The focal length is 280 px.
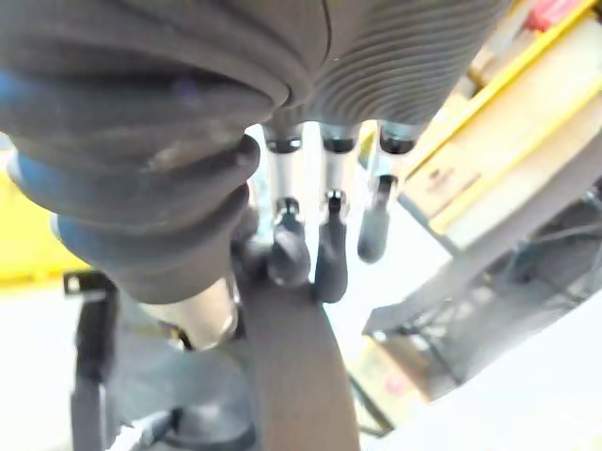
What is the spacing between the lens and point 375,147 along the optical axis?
0.126m

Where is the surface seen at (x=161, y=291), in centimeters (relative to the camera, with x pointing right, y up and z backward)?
(-3.4, -1.4, -7.3)

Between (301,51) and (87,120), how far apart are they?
0.127 feet

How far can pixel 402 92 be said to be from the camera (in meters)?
0.084

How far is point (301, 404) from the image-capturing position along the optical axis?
0.111 metres

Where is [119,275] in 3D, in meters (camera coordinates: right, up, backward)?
(-0.040, -0.009, -0.065)

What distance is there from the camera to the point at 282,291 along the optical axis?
120 mm

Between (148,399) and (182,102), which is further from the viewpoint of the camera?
(148,399)

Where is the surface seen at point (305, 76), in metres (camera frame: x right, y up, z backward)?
(0.002, 0.034, -0.061)

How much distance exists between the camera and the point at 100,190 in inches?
1.89

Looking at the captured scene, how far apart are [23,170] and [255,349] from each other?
87 millimetres

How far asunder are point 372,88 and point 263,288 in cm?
8.1

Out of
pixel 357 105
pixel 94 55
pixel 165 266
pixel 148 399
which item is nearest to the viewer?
pixel 94 55

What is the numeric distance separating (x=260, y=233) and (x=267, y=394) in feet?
0.205

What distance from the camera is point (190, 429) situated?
0.126 metres

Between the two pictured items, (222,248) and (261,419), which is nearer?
(222,248)

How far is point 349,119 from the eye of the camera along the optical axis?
3.89 inches

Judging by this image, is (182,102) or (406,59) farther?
(406,59)

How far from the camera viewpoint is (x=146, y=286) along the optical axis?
71 mm

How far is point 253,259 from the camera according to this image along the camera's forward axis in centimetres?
11.4

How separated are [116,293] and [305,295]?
0.093 m

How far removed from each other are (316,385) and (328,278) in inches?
1.73

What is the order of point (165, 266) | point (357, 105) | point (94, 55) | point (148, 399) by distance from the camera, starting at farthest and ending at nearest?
point (148, 399) → point (357, 105) → point (165, 266) → point (94, 55)
